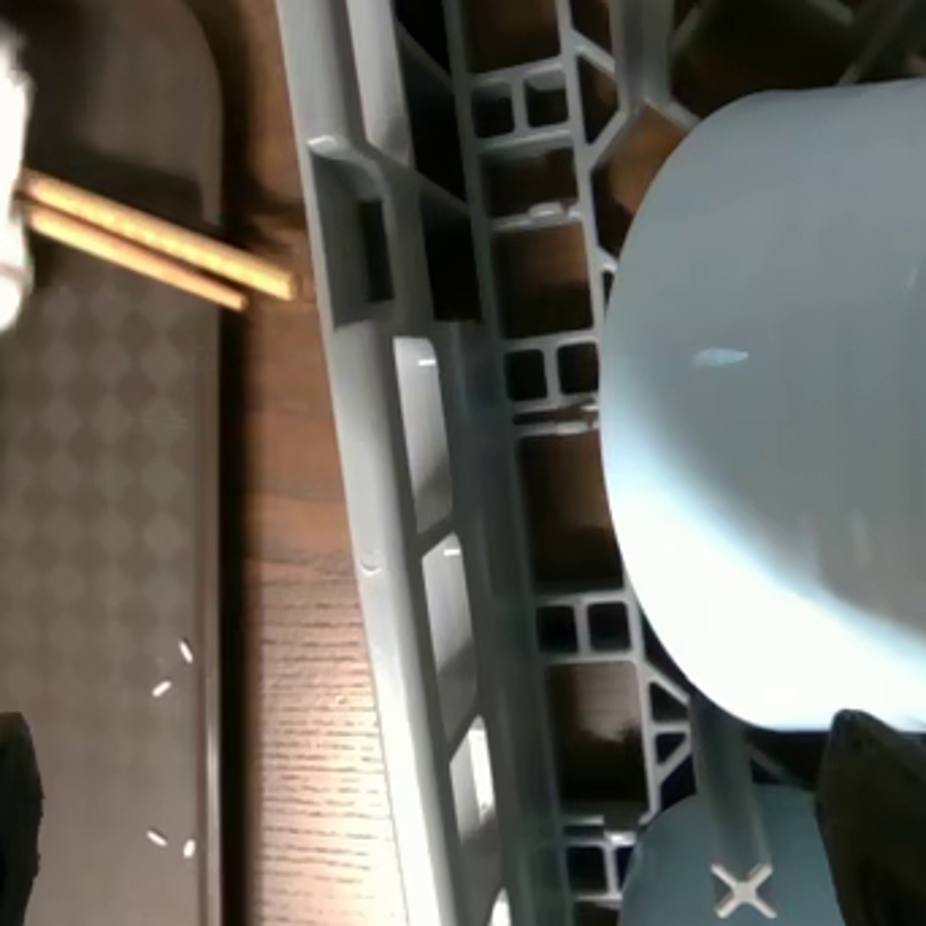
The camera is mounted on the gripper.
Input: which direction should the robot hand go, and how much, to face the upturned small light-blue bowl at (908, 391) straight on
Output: Roughly 5.9 centimetres right and 3.4 centimetres up.
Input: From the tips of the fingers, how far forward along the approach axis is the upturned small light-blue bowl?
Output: 3.4 centimetres.
